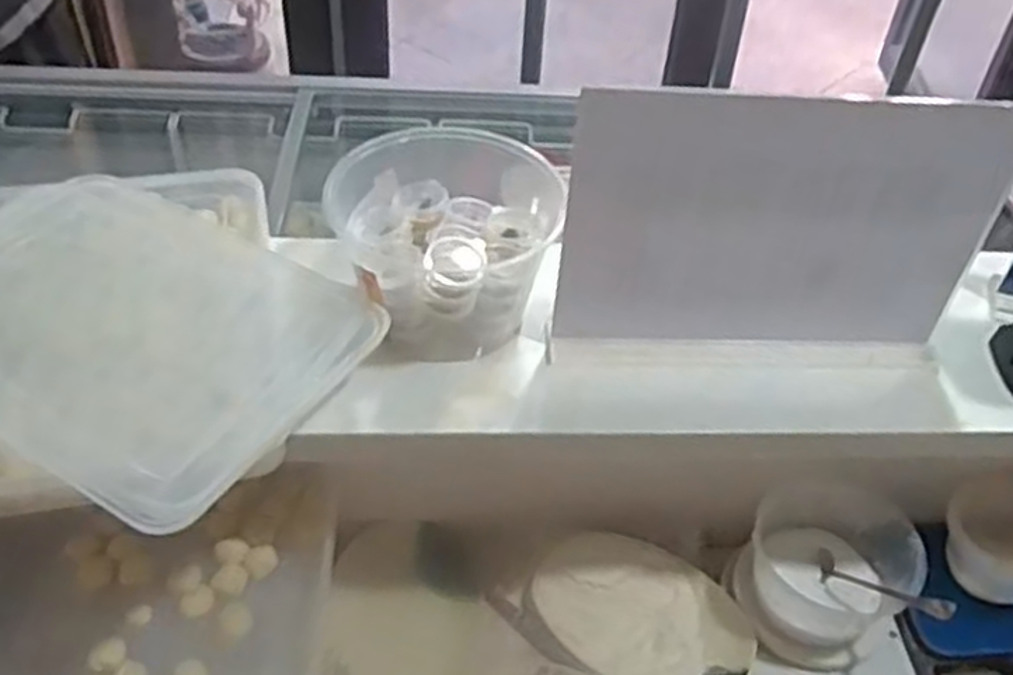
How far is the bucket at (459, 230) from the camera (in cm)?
70.3
